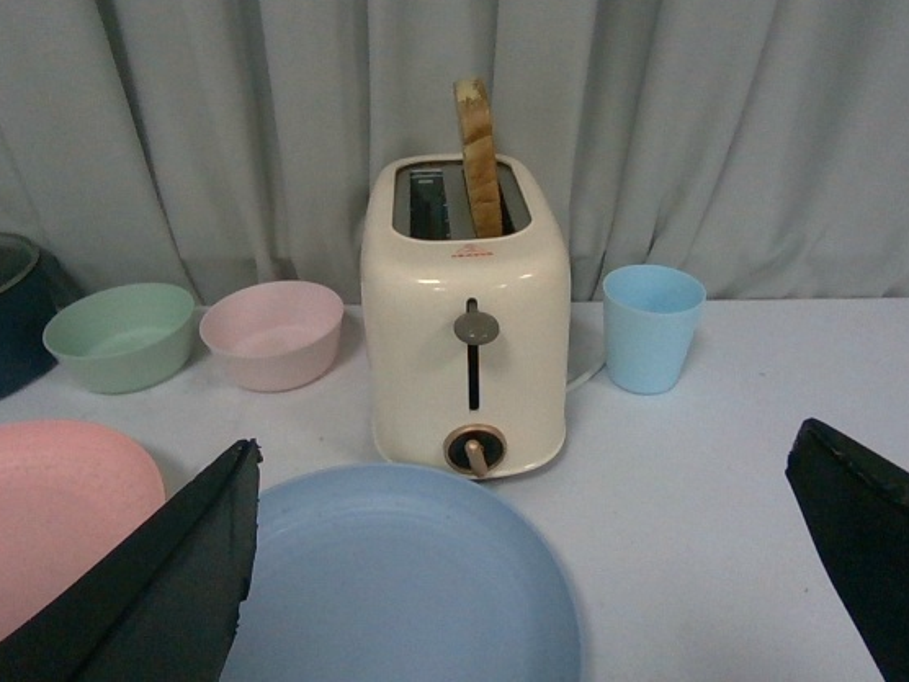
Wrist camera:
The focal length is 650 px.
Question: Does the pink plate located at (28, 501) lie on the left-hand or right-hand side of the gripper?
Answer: left

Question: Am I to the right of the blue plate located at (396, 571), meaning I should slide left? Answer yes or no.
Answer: yes

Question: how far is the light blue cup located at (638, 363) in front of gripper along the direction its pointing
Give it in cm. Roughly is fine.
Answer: 33 centimetres

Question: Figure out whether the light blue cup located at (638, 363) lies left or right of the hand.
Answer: right

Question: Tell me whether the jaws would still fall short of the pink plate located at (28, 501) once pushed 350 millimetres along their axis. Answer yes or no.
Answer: no

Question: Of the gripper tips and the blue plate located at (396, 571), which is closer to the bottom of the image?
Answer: the blue plate located at (396, 571)

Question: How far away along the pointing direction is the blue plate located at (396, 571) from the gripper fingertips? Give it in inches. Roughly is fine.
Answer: 7 inches

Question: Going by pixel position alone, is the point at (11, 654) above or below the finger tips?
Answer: below

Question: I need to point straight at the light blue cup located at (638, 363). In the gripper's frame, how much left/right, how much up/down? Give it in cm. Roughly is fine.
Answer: 14 centimetres to the right, then 22 centimetres down

